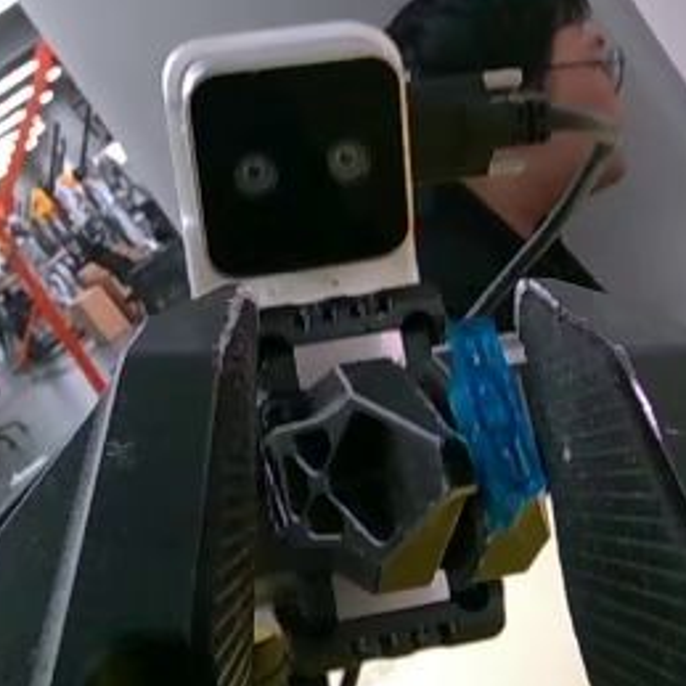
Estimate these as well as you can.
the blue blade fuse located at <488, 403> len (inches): 0.8
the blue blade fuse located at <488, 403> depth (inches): 4.0
